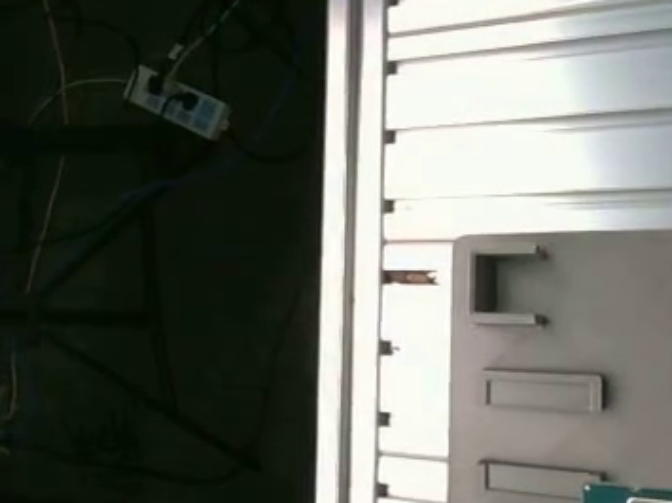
Query: Along the viewing direction, how far away is the surface at <368, 420>?
A. 0.22 metres B. 0.12 metres C. 0.67 metres D. 0.38 metres
Result: D
Query: Along the viewing direction, how far away is the surface at <57, 69>?
A. 1.38 metres B. 2.25 metres
Result: A
Query: Along the viewing direction, how far away is the surface at <178, 70>?
A. 0.85 metres B. 2.01 metres C. 1.31 metres
Result: C
Query: Along the viewing direction, how far away is the surface at <129, 371>?
A. 0.84 metres B. 1.29 metres C. 1.99 metres D. 3.06 metres
Result: B
Query: Along the viewing direction, how far away is the surface at <529, 473>?
A. 0.58 metres B. 0.35 metres
Result: B
Query: Along the viewing direction, how far away is the surface at <606, 212>?
A. 0.36 metres B. 0.52 metres
Result: A
